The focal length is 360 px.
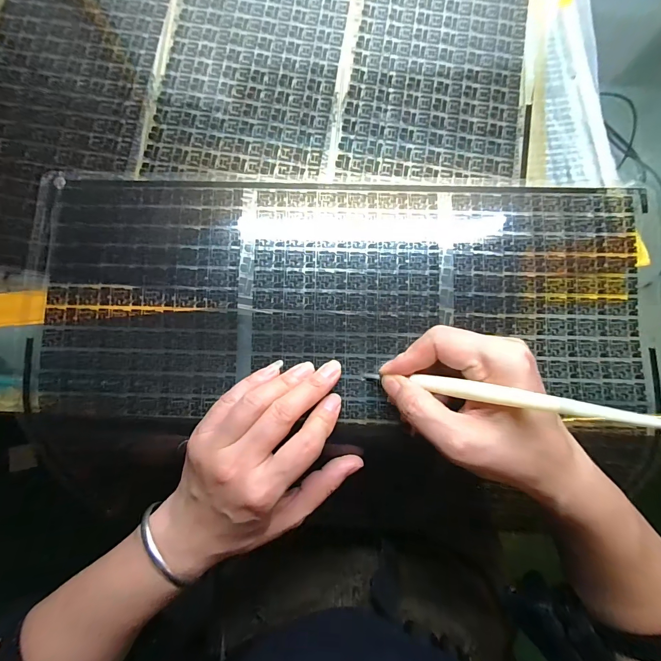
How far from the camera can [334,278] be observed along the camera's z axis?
0.252 meters

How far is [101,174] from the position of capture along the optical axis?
0.269 meters

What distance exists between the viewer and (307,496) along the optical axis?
0.782ft

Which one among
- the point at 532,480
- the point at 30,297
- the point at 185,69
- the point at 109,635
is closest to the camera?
the point at 532,480

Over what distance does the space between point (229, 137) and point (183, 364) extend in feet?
0.564

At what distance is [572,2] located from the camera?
30.3 centimetres

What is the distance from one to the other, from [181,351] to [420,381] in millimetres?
162

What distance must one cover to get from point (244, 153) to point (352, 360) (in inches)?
6.79

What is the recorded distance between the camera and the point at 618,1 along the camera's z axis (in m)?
0.560

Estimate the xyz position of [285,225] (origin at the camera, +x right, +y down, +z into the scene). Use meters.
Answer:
(-0.032, -0.075, 0.258)

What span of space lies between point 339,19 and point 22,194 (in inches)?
10.92

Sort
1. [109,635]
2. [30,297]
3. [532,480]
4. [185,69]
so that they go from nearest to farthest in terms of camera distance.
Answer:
[532,480] → [109,635] → [30,297] → [185,69]

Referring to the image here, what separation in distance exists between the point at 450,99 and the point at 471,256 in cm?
12.7

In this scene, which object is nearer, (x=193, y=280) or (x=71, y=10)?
(x=193, y=280)

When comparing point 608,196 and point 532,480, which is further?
point 608,196

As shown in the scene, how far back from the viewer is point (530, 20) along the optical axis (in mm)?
294

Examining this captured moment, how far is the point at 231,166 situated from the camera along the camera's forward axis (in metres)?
0.266

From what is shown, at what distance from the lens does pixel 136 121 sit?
0.273 m

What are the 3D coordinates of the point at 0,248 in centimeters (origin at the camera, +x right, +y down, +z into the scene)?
(-23.3, -5.8, 25.3)

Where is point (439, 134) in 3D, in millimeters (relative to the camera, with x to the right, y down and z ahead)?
(82, -147, 274)

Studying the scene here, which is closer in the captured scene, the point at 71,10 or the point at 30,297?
the point at 30,297

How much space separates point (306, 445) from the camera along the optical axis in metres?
0.204

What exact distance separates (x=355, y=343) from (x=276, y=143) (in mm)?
160
